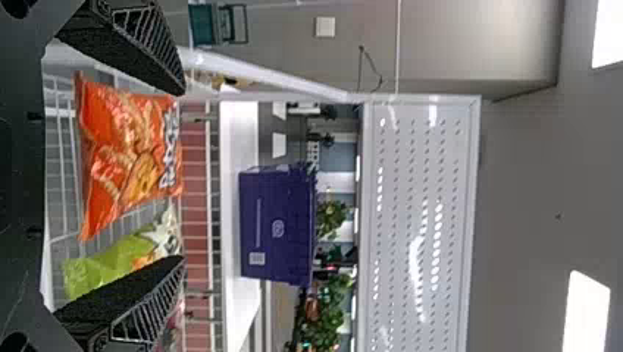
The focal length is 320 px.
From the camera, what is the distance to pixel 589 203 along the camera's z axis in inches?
71.48

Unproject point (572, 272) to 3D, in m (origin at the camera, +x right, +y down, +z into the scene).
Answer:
(1.584, 0.593, 1.914)

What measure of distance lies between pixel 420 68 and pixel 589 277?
1.595m

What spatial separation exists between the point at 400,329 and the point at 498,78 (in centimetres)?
209.6

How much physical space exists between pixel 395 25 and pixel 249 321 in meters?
2.046

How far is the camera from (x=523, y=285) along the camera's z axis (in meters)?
2.422

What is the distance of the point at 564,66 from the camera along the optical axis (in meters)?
2.027

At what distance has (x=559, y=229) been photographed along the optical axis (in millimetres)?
2055

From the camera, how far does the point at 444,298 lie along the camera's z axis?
1.838ft

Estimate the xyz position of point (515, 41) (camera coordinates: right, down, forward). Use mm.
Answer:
(1340, -879, 2077)

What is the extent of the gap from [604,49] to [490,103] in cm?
120.7

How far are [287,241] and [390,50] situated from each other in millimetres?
1488

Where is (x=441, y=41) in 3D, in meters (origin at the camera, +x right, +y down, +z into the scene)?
(0.863, -0.886, 2.103)

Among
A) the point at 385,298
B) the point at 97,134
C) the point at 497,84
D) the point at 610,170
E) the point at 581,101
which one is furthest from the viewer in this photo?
the point at 497,84

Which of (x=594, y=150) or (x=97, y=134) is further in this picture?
(x=594, y=150)

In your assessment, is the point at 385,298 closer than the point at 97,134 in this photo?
No

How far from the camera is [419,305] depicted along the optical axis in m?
0.563

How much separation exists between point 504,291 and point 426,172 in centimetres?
279.5

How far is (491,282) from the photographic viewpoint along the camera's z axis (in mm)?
2917

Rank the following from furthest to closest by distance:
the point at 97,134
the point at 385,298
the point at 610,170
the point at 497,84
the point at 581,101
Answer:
1. the point at 497,84
2. the point at 581,101
3. the point at 610,170
4. the point at 385,298
5. the point at 97,134

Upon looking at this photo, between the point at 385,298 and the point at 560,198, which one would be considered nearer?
the point at 385,298

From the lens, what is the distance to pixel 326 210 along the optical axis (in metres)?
9.886

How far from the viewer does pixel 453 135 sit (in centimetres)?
52.5
